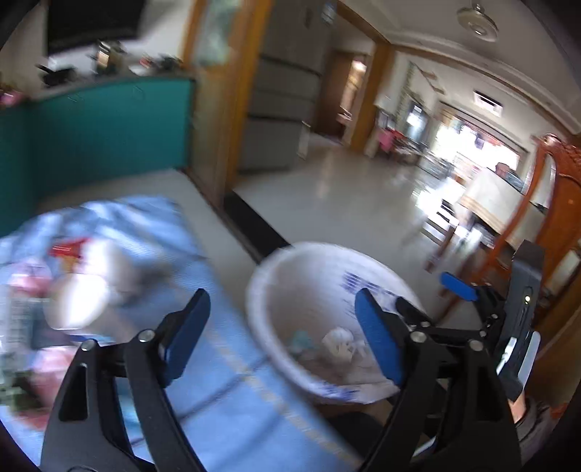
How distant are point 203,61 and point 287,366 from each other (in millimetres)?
1689

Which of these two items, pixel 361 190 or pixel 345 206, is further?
pixel 361 190

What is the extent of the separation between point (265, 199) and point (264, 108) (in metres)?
0.726

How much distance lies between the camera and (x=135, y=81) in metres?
0.945

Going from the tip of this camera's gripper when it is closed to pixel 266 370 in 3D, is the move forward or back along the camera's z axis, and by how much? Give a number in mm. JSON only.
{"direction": "forward", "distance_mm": 64}

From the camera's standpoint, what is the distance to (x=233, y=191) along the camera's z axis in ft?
4.898

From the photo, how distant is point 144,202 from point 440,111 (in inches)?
258.42

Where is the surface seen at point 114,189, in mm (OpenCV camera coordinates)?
(-1170, -308, 1225)

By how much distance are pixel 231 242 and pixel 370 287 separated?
80.2cm

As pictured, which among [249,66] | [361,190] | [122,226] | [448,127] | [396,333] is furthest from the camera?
[448,127]

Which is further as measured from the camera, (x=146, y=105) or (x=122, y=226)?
(x=146, y=105)

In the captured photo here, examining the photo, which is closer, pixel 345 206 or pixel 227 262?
pixel 227 262

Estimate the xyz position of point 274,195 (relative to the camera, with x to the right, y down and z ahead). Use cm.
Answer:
(-5.2, -28.2, 162.3)

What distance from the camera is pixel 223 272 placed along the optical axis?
914mm

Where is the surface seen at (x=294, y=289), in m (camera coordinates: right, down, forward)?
(0.023, 0.102, 0.397)

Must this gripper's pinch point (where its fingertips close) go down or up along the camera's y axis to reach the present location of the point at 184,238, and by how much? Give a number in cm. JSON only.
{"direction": "up", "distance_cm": 2.7}

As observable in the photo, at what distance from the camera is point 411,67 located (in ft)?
10.328

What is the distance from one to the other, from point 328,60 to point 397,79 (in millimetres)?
1432

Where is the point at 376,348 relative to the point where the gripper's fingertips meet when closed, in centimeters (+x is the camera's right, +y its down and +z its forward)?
(4.2, 1.6, -4.7)

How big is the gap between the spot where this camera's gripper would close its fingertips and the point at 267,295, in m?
0.166

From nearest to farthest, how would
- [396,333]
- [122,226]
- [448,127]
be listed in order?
[396,333]
[122,226]
[448,127]

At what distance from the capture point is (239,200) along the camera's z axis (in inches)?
55.48

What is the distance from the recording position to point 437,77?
126.75 inches

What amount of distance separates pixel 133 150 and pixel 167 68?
655 mm

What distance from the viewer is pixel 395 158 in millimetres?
3643

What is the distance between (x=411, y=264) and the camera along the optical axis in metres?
1.265

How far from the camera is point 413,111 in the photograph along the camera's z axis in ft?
13.033
